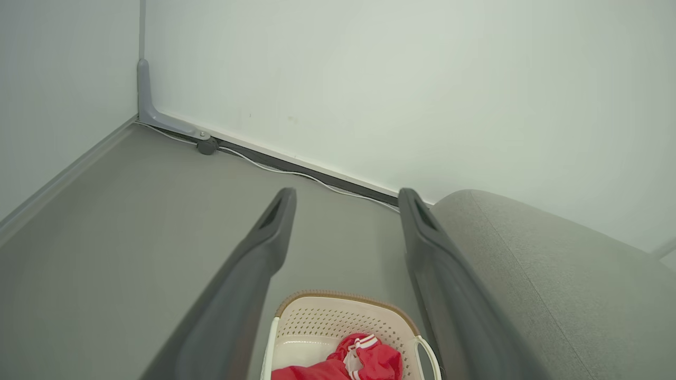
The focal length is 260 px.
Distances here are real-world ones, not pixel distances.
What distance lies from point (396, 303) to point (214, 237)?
49.4 cm

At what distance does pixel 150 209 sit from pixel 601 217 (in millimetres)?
1695

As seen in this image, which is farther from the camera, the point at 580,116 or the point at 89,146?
the point at 580,116

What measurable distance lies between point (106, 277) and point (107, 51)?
0.457 m

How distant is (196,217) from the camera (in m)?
0.624

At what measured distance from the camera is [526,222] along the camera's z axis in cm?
58.4

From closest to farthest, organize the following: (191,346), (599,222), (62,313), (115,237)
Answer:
(191,346), (62,313), (115,237), (599,222)

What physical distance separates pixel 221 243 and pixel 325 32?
0.573 m

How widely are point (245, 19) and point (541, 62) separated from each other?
0.783 metres

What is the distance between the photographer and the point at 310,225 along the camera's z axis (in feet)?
2.497

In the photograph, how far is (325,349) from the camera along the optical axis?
51.5 cm

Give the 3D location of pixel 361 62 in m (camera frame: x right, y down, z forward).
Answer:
(0.061, -0.320, 0.680)

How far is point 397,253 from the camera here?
0.817 metres

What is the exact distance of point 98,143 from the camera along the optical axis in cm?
58.0

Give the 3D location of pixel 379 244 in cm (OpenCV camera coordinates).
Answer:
(13.3, 20.0, 82.0)

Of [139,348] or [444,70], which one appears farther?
[444,70]

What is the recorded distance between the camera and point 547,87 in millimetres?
726

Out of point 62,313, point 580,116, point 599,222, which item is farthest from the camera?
point 599,222

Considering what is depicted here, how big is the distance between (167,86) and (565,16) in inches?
41.66

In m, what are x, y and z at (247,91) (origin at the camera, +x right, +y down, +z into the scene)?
(-0.257, -0.256, 0.721)

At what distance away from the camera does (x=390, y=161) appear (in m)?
0.890

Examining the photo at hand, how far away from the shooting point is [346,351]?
0.484 metres
